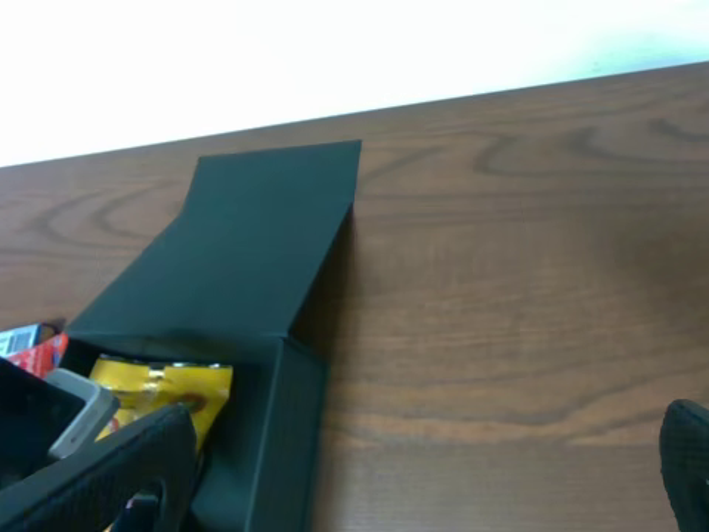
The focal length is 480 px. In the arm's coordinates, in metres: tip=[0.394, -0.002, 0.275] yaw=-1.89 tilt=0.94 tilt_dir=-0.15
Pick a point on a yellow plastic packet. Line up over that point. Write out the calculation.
Yellow plastic packet: at (151, 386)
Where the gripper would land: (512, 495)
Error right in the image ≈ -0.293 m
Error up in the image ≈ 0.082 m
Image right, in the arm's axes = (cos(yaw), sin(yaw)) = (cos(-1.89), sin(-1.89)) = (-0.314, -0.949)
Image up, in the arm's axes = (-sin(yaw), cos(yaw)) = (0.949, -0.314)
Move = error right × image right + error up × image up = -0.293 × (-0.314, -0.949) + 0.082 × (0.949, -0.314) = (0.170, 0.252) m
Goal = tip + move = (0.394, -0.002) + (0.170, 0.252) = (0.564, 0.250) m
Distance to move = √(0.170² + 0.252²) = 0.304 m
Lined up already (within 0.02 m)? 0.304 ≥ 0.02, so no
